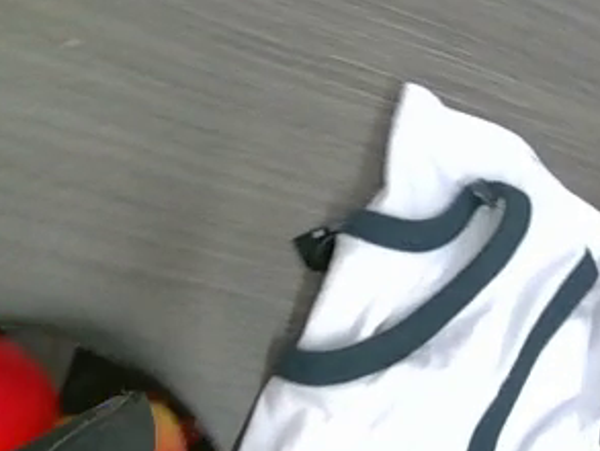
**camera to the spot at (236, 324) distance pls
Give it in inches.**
14.6 in

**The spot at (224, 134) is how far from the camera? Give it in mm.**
378 mm

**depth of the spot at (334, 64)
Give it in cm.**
39.3 cm

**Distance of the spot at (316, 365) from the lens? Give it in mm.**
351 mm

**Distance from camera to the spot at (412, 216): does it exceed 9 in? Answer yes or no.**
yes

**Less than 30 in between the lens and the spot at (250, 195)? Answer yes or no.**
yes

